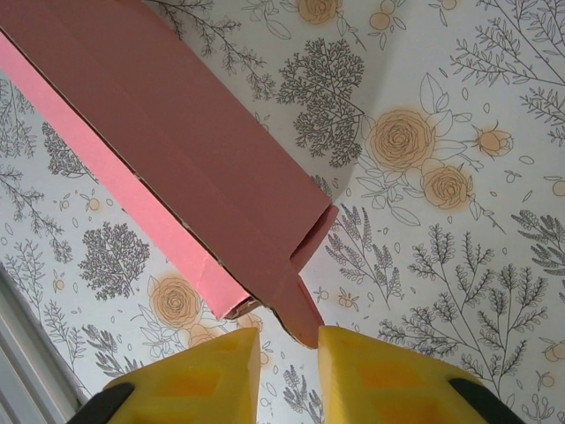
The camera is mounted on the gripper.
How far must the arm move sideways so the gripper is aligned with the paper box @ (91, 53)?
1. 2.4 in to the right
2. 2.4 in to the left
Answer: 2
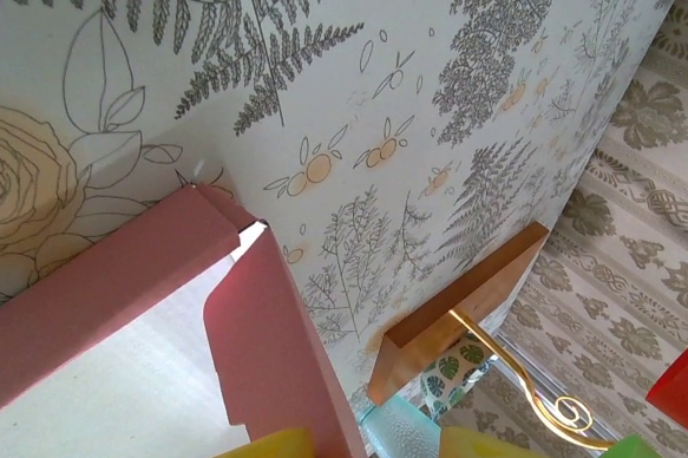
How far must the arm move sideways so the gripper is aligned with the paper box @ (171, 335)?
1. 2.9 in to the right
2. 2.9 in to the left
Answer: 2
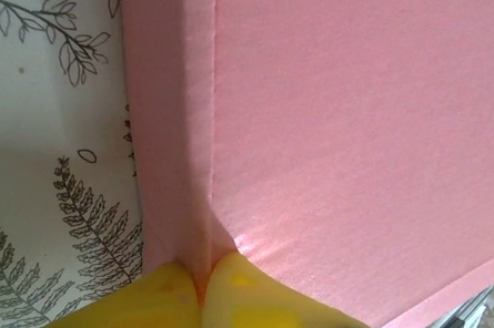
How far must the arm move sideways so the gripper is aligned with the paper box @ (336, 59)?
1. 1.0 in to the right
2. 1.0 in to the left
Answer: 1
